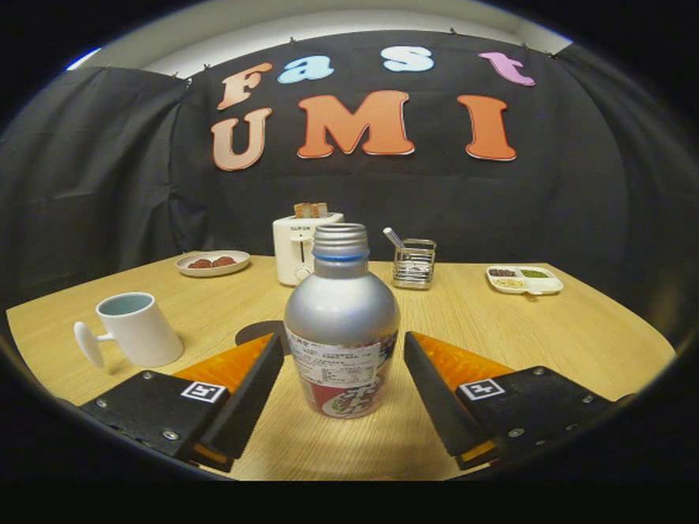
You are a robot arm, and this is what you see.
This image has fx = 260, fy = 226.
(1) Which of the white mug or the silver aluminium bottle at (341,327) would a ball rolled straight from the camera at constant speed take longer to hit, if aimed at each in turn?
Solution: The white mug.
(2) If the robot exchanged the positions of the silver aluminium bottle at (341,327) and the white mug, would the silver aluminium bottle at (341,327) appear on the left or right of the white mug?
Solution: Left.
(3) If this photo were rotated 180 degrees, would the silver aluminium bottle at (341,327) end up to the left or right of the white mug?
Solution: Left.
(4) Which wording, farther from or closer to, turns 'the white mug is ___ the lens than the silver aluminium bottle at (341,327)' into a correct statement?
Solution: Farther from.
